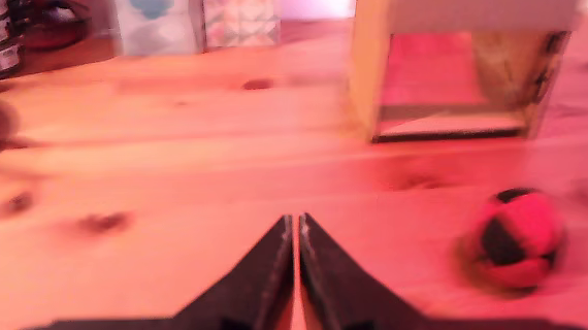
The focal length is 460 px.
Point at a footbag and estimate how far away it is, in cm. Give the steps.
Pixel: (517, 237)
Opposite edges: (492, 281), (546, 196)
Span in the image = sqrt((546 - 492)^2 + (281 - 196)^2) = 101 px
Real span: about 6.3 cm
Distance = focal length * real span / span in the image = 460 * 6.3 / 101 = 28.7 cm
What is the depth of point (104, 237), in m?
0.331
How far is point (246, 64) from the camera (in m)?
0.585
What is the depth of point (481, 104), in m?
0.444
